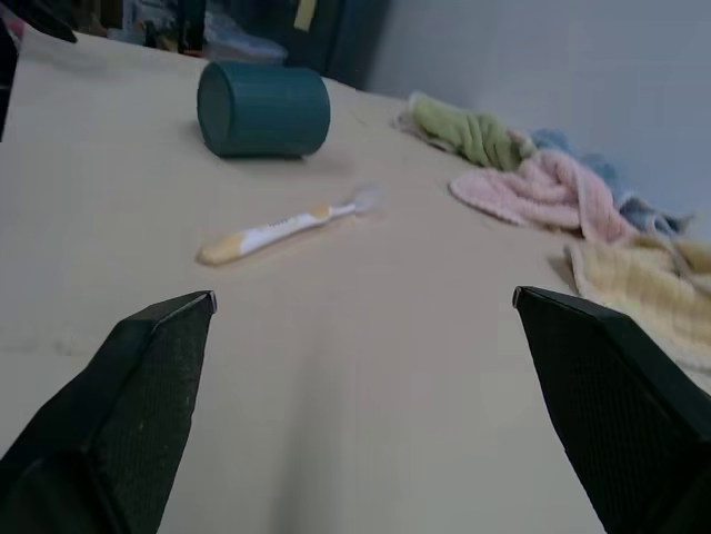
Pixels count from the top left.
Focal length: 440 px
The mug at (x=264, y=108) lies at roughly 36.3 centimetres from the camera.
Between the surface at (x=618, y=179) and the surface at (x=629, y=255), the more distant from the lens is the surface at (x=618, y=179).
From the viewpoint of this photo, the toothbrush at (x=282, y=229) is 29.4 centimetres away.
Between the surface at (x=23, y=132) and the surface at (x=361, y=494), the one more in the foreground is the surface at (x=361, y=494).
From the camera's viewpoint, the closer of the surface at (x=290, y=388) and the surface at (x=292, y=265) is the surface at (x=290, y=388).
The distance between the camera and the surface at (x=331, y=334) comes out to 24.2 centimetres.
